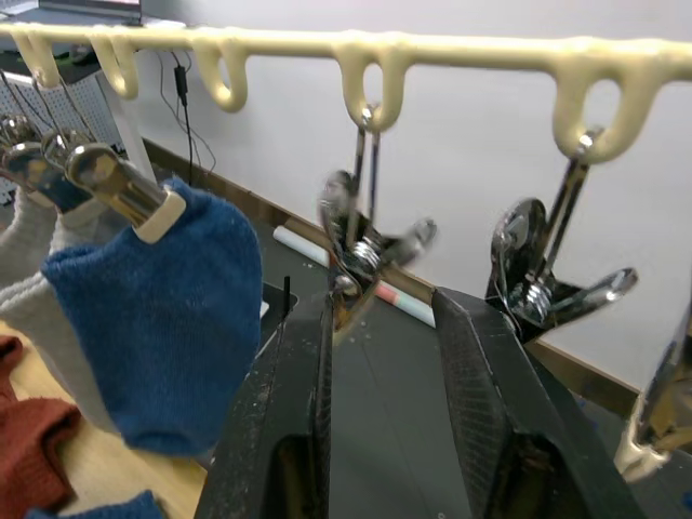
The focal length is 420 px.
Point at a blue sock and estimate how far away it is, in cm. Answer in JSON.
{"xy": [162, 314], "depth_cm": 18.1}
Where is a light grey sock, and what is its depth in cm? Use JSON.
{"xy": [29, 307], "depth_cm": 17.7}
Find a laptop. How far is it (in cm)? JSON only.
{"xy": [114, 16], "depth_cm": 104.6}
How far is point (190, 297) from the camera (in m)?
0.181
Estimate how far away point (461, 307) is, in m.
0.085
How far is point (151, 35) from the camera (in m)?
0.095
